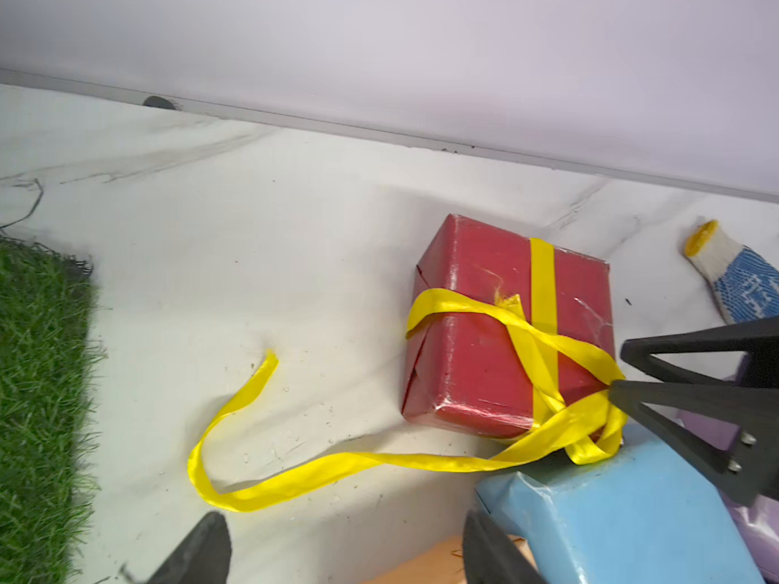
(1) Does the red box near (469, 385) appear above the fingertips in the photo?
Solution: Yes.
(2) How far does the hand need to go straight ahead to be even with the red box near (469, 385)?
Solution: Approximately 132 millimeters.
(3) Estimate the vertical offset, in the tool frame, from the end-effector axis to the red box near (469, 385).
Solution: It's 54 millimeters down.
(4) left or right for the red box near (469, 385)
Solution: I'm going with right.
